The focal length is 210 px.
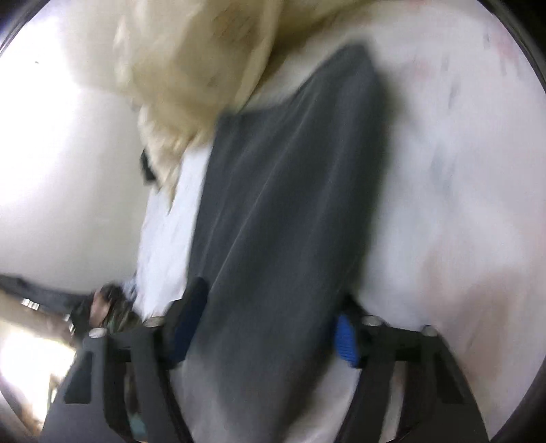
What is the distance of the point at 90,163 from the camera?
1.086m

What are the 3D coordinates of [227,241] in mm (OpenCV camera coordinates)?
(-36, 14, 202)

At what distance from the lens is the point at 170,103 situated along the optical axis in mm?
251

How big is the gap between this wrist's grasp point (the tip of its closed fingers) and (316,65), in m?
0.190

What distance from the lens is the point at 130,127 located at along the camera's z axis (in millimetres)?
1212

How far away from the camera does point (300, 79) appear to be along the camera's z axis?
165mm

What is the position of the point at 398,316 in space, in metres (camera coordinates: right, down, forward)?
(0.063, 0.042, 0.077)

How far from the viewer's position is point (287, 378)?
10.2cm

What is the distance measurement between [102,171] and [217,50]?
1.517 meters

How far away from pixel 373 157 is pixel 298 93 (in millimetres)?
110

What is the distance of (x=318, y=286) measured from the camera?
0.104m

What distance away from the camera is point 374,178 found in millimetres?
98

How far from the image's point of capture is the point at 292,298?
0.116 m

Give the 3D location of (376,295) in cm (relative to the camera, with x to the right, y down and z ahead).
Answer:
(5.5, 3.4, 8.9)

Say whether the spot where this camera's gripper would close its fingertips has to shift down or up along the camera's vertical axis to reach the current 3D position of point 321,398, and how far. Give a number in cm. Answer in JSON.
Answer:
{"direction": "down", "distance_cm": 6.6}

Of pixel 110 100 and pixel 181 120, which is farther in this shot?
pixel 110 100

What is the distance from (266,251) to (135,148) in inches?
63.07

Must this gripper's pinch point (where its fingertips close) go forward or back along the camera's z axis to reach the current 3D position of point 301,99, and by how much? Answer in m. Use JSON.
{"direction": "forward", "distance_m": 0.026}

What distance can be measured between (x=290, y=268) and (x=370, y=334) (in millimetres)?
66

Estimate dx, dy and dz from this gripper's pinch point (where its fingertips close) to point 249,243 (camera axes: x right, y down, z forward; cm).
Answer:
(-1.1, -2.5, 1.6)

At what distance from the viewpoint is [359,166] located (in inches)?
3.95

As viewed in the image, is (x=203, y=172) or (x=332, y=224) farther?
(x=203, y=172)

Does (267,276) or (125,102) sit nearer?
(267,276)

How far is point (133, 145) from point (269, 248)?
63.36 inches

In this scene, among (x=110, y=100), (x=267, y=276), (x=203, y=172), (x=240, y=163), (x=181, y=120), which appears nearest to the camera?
(x=267, y=276)

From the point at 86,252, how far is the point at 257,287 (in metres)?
1.686

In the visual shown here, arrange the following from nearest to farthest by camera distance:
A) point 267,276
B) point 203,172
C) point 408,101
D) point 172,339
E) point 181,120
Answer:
1. point 172,339
2. point 408,101
3. point 267,276
4. point 181,120
5. point 203,172
